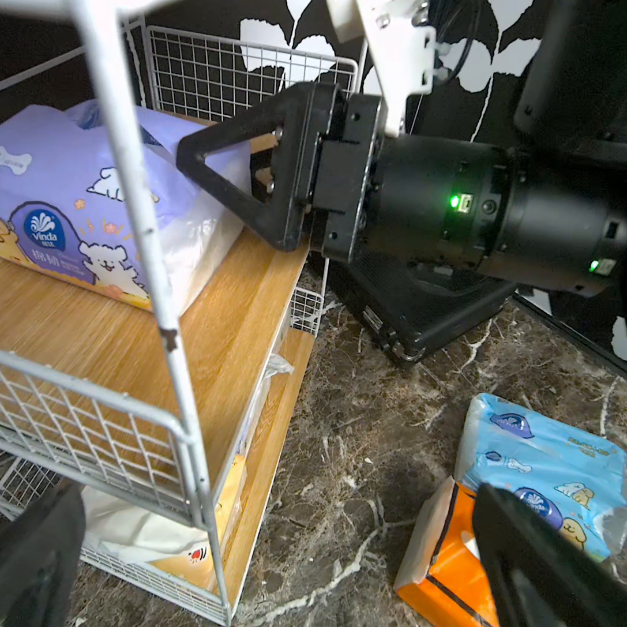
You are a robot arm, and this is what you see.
### sideways and vertical correction to aim the gripper at the orange pack near (443, 586)?
A: 12.1 centimetres right, 23.9 centimetres up
B: 12.1 centimetres left, 23.9 centimetres up
C: 12.1 centimetres right, 23.9 centimetres down
D: 12.1 centimetres left, 23.9 centimetres down
C

### Estimate how far the blue pack near (562, 468) sits to the left or right of the gripper tips.
A: 27.4 centimetres left
B: 27.4 centimetres right
B

### What is the forward (approach-axis) distance from the jaw tips to the blue pack near (562, 468)?
A: 20.3 centimetres
B: 9.3 centimetres
A

